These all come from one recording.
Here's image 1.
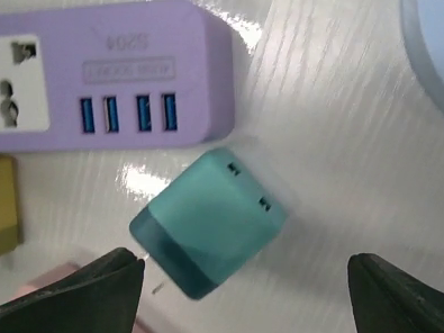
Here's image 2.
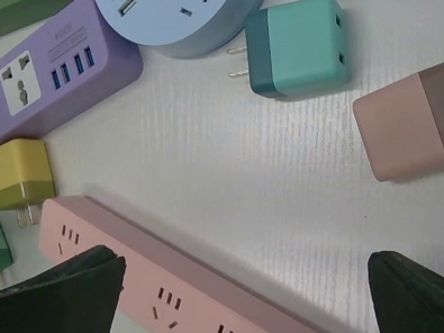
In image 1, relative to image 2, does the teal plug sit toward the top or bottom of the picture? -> bottom
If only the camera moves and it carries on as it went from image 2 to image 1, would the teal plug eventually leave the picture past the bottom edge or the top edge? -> the bottom edge
